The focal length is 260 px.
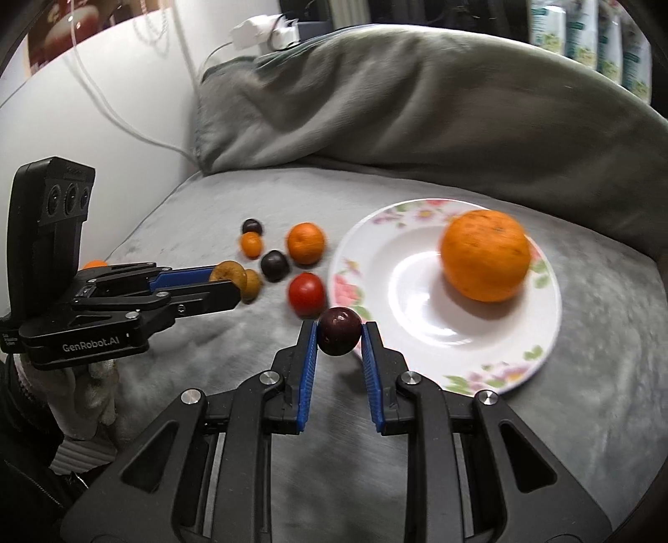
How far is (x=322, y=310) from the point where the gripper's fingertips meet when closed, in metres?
0.07

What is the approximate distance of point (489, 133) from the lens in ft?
0.70

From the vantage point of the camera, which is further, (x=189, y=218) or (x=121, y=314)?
(x=189, y=218)

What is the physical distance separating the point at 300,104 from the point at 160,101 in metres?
0.29

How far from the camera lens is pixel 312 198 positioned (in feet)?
1.01

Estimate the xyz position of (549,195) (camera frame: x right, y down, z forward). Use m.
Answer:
(0.255, -0.082, 0.220)

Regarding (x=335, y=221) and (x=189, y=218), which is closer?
(x=335, y=221)

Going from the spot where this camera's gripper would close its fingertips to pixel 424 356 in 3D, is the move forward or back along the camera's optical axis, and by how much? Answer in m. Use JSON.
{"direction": "forward", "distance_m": 0.024}

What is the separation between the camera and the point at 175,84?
1.086ft

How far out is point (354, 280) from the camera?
0.619 feet

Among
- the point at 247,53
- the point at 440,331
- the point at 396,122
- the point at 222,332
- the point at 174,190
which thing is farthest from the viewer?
the point at 174,190

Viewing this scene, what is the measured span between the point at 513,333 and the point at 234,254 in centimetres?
27.1

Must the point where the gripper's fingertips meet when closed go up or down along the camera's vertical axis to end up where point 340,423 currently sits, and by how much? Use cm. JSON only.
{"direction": "down", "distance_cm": 6.3}

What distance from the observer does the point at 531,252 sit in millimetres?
144

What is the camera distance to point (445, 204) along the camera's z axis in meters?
0.22

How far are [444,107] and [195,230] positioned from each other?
340 millimetres

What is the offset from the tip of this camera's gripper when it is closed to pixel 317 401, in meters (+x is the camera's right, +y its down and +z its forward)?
(-0.013, 0.053, 0.021)

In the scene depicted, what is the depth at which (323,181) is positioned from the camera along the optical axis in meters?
0.33

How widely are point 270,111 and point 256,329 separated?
317 millimetres

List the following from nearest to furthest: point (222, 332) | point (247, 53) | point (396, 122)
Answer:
point (222, 332)
point (396, 122)
point (247, 53)

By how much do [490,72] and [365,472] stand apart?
34.5cm

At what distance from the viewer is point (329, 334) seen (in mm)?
113

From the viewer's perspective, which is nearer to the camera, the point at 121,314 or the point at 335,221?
the point at 121,314

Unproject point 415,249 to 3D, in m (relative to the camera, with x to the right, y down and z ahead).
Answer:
(0.070, -0.013, 0.219)

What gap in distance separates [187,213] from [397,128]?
1.059ft

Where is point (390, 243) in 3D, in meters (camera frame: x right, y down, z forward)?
(0.046, -0.017, 0.218)

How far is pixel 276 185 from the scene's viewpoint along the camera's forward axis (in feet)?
1.13
